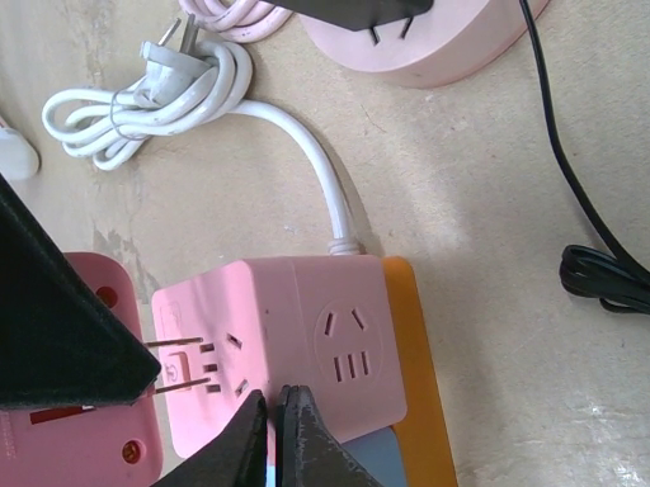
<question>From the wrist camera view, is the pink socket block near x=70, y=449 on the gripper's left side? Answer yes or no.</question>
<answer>Yes</answer>
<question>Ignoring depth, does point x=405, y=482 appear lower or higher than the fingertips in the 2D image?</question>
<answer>Lower</answer>
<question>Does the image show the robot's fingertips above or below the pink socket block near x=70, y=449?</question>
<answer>Above</answer>
